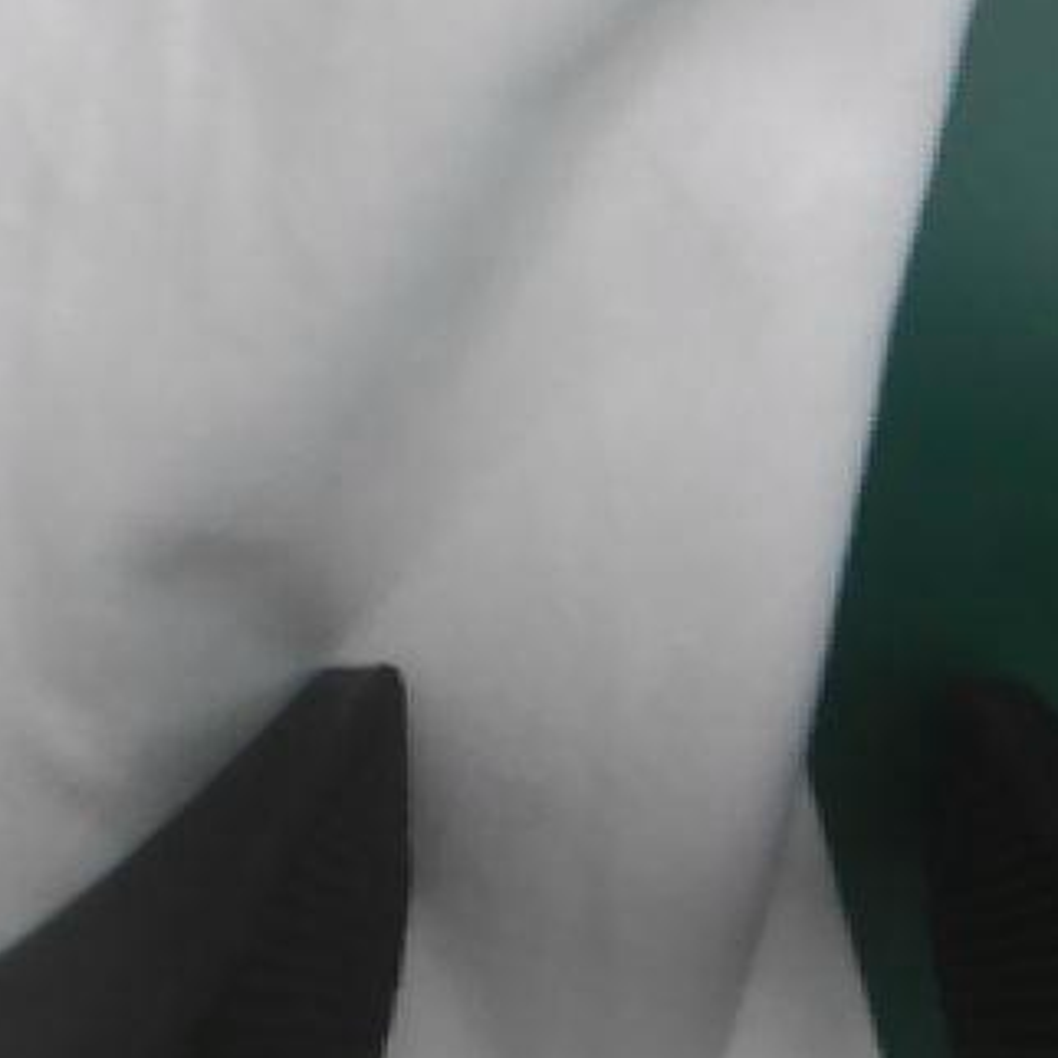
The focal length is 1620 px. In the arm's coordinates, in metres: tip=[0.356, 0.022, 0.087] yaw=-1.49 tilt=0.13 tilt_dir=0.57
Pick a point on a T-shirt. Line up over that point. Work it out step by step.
T-shirt: pixel (264, 241)
Going straight down, the gripper lands at: (674, 742)
Error right in the image ≈ -0.031 m
Error up in the image ≈ 0.040 m
Image right, in the arm's axes = (cos(yaw), sin(yaw)) = (cos(-1.49), sin(-1.49)) = (0.081, -0.997)
Image up, in the arm's axes = (-sin(yaw), cos(yaw)) = (0.997, 0.081)
Move = error right * image right + error up * image up = -0.031 * (0.081, -0.997) + 0.040 * (0.997, 0.081) = (0.037, 0.034) m
New position = tip + move = (0.356, 0.022) + (0.037, 0.034) = (0.393, 0.056) m
Length of the move = sqrt(0.037^2 + 0.034^2) = 0.050 m
Lined up before moving (within 0.02 m)? 0.050 >= 0.02, so no
